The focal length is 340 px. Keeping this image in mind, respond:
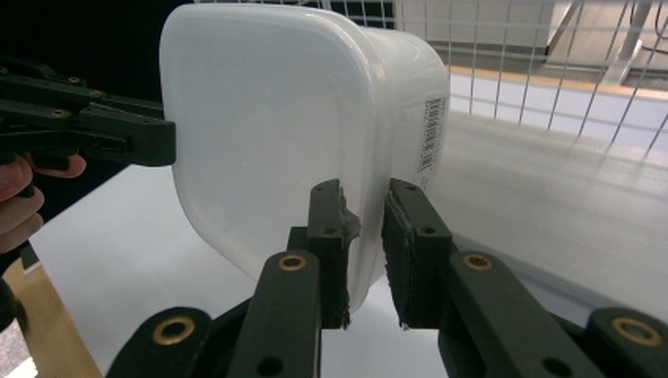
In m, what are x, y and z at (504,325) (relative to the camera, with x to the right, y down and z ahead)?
(0.026, 0.021, 0.051)

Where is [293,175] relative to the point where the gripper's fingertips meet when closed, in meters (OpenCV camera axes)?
(-0.025, -0.012, 0.029)

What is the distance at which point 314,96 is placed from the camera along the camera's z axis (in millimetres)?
113

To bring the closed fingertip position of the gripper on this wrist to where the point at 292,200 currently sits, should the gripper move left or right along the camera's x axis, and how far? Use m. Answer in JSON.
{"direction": "left", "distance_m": 0.027}

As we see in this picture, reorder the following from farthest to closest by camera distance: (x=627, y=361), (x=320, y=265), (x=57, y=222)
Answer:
(x=57, y=222), (x=320, y=265), (x=627, y=361)

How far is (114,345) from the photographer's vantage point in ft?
0.945

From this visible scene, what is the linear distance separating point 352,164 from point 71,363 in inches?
13.95

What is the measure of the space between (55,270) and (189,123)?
330mm

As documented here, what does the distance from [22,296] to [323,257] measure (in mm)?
479

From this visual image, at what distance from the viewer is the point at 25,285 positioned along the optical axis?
1.302ft

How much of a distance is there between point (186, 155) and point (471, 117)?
296mm

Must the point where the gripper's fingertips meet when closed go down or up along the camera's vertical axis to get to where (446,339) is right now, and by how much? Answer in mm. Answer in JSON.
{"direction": "down", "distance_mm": 26}

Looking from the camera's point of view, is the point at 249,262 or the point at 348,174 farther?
the point at 249,262

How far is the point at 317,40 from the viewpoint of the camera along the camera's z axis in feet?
0.329

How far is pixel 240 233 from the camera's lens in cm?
17.9

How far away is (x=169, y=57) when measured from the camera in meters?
0.166

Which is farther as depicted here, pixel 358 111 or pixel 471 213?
pixel 471 213

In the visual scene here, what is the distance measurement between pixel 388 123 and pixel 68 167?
19.8 centimetres

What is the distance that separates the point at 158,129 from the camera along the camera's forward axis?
0.164 meters

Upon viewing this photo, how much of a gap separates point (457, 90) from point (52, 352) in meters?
0.516

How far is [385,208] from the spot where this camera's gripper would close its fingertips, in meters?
0.016

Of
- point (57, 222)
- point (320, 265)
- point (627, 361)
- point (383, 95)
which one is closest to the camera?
point (627, 361)

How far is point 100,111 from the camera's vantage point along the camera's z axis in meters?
0.166

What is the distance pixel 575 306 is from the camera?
22.8cm

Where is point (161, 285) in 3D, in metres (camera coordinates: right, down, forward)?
(-0.163, 0.092, 0.323)

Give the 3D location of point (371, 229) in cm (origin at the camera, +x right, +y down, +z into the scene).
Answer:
(1.2, 1.3, 11.1)

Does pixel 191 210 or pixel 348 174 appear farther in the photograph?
pixel 191 210
